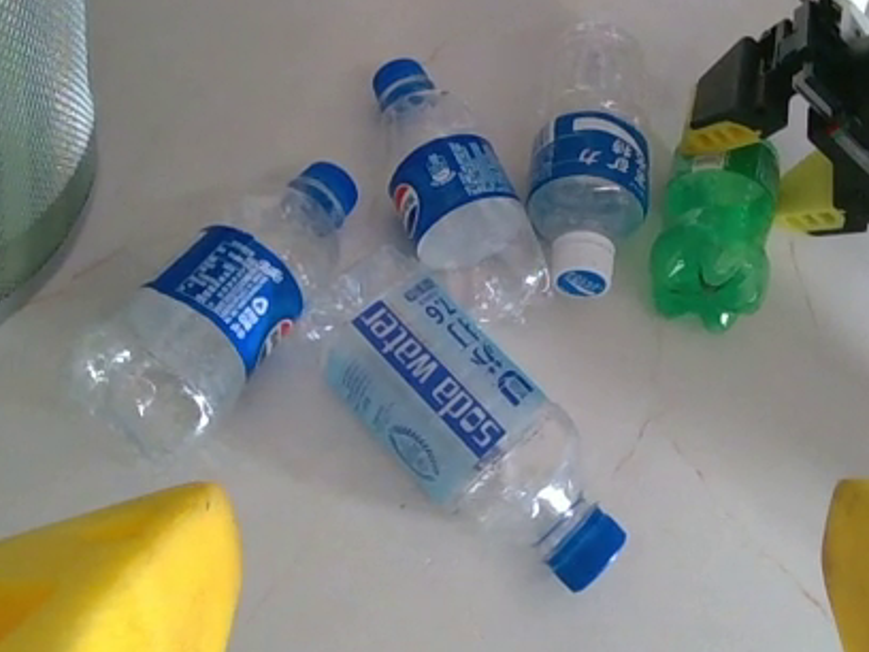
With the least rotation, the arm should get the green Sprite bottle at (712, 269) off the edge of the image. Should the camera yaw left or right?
left
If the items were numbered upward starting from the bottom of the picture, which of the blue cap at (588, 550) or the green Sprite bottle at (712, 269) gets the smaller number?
the blue cap
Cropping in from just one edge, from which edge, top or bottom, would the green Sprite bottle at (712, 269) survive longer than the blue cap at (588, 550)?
bottom
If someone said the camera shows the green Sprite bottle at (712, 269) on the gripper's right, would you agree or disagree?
agree
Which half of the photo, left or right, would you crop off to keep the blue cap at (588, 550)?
left
